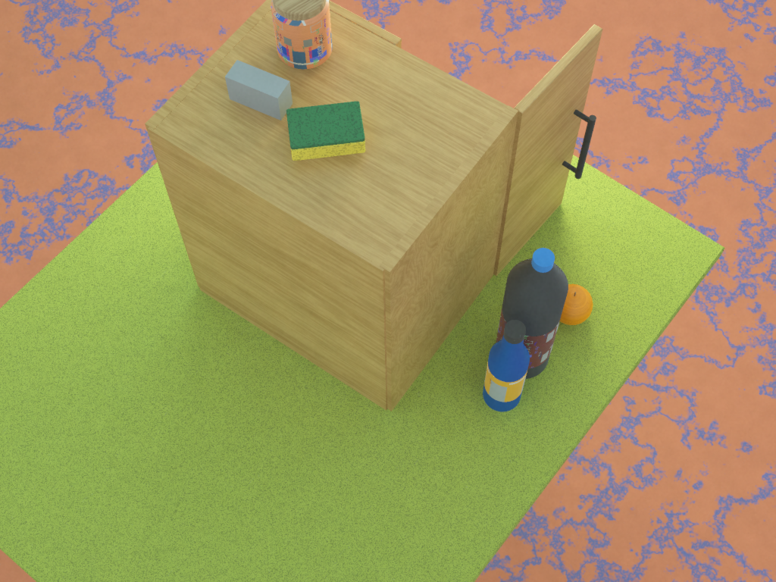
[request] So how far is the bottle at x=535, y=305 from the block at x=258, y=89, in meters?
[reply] 0.48 metres
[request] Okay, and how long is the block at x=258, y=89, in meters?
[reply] 0.09 metres
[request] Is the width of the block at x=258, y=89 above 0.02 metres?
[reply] Yep
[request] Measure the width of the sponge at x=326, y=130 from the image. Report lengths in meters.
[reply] 0.09 metres
